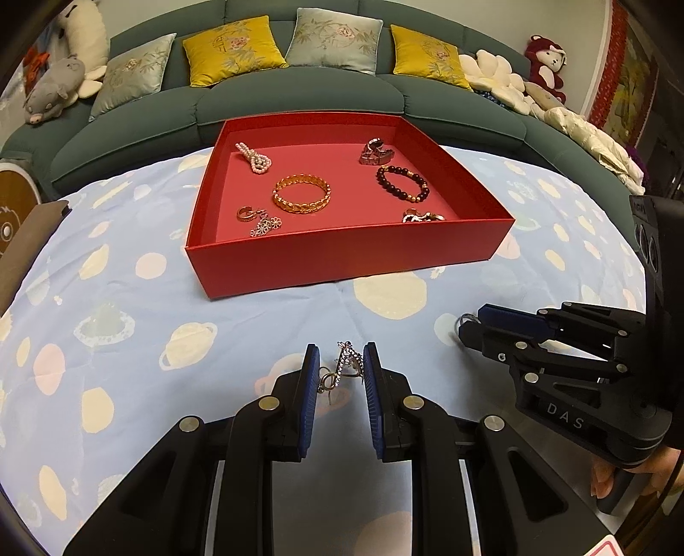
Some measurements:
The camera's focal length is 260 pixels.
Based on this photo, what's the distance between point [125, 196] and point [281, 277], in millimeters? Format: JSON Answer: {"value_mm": 266}
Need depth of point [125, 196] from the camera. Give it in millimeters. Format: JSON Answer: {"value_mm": 234}
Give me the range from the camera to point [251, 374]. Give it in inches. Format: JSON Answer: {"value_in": 5.6}
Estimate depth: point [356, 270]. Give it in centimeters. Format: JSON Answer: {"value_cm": 18.3}
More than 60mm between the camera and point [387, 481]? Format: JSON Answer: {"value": true}
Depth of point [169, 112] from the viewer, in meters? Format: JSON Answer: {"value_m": 0.575}
